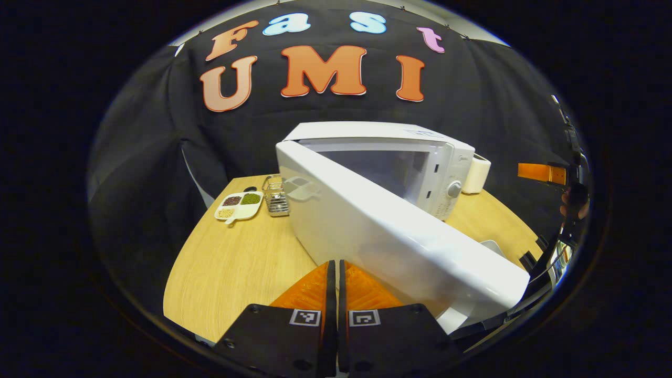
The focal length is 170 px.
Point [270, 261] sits 33 cm from the camera.
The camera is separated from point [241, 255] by 33 cm.
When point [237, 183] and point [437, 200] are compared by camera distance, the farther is point [237, 183].
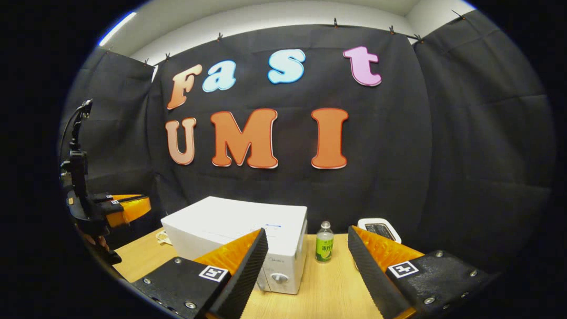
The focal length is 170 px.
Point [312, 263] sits 53 cm from the camera.
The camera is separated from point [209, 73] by 73 cm.
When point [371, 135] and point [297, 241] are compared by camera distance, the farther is point [371, 135].
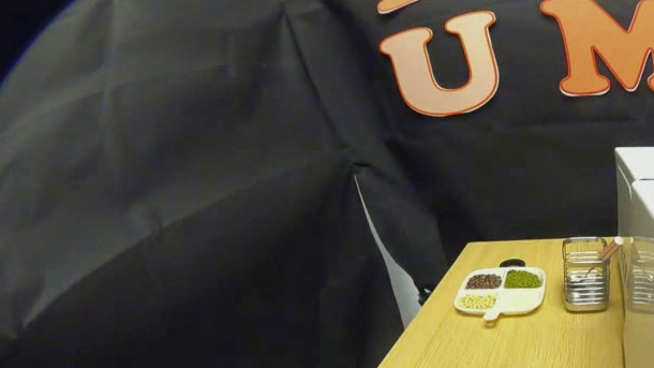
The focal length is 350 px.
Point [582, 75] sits 60 cm from the camera.
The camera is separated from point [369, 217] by 108 cm.
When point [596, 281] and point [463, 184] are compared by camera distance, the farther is point [463, 184].
